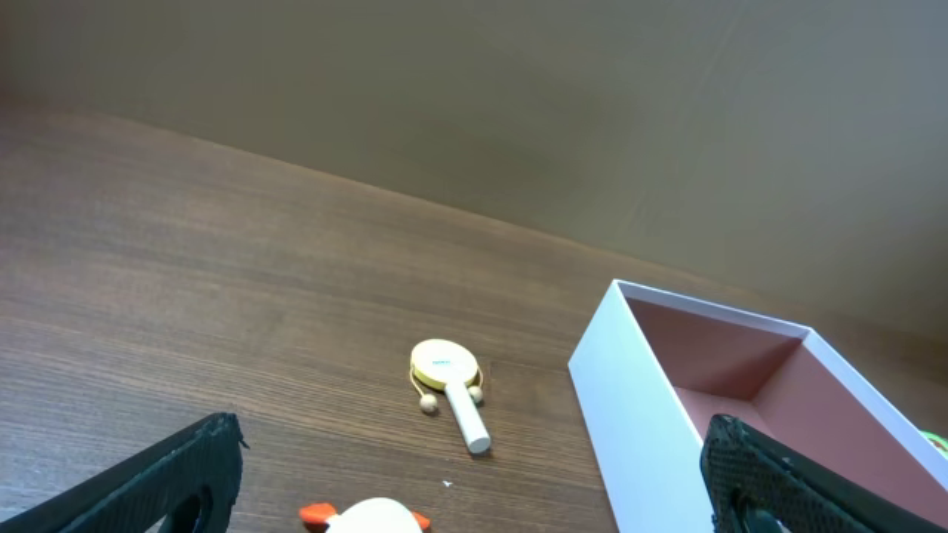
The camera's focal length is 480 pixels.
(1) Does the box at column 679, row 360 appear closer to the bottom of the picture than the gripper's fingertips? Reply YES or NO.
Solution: NO
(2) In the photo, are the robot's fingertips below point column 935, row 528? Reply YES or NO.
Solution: NO
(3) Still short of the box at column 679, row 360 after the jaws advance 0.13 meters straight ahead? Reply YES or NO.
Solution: YES
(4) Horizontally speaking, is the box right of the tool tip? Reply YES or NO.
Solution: YES
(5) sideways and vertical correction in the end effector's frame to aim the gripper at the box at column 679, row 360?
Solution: 0.171 meters to the right; 0.177 meters down
